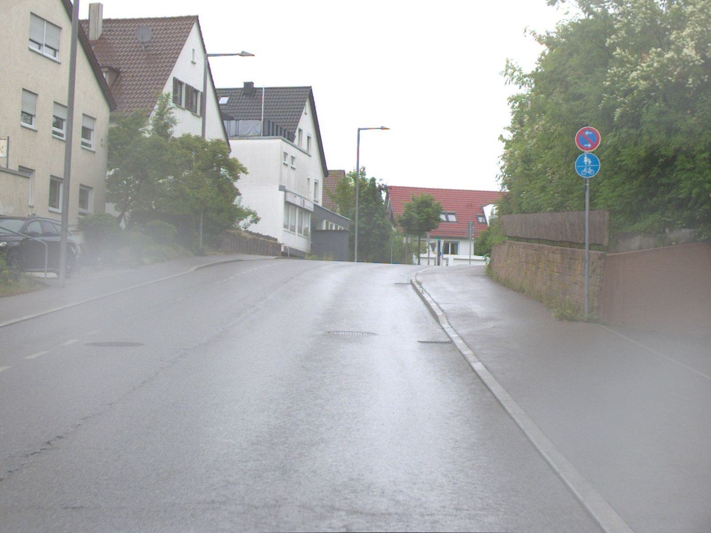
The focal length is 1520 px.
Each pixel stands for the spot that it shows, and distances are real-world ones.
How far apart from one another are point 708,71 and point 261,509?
18.1 m

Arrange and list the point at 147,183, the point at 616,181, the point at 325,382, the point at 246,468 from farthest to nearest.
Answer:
1. the point at 147,183
2. the point at 616,181
3. the point at 325,382
4. the point at 246,468

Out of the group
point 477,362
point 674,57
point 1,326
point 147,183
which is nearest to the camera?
point 477,362

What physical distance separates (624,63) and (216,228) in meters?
41.8

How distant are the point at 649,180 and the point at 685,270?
1.84 m

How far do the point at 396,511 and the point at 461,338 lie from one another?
13.5 meters

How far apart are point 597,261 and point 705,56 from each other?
4.54m

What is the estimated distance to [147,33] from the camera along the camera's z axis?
239 feet

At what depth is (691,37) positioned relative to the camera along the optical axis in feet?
83.3

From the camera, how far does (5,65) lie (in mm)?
49968

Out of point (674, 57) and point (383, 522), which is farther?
point (674, 57)

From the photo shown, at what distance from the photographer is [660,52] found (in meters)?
25.2

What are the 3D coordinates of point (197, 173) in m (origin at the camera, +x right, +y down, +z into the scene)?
(-5.92, -3.45, 57.11)

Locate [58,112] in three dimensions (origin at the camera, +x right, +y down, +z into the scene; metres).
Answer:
(-10.43, -5.36, 53.58)

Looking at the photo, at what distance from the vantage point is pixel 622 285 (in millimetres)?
25085

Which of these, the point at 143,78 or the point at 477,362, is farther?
the point at 143,78

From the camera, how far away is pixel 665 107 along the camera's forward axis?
24784 millimetres

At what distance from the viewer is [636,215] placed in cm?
2711

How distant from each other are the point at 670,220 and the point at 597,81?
3493 millimetres

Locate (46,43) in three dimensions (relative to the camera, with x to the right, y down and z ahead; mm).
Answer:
(-10700, -7679, 52915)

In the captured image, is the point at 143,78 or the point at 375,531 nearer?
the point at 375,531

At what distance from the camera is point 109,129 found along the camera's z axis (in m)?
57.7

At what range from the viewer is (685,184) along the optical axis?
2555cm
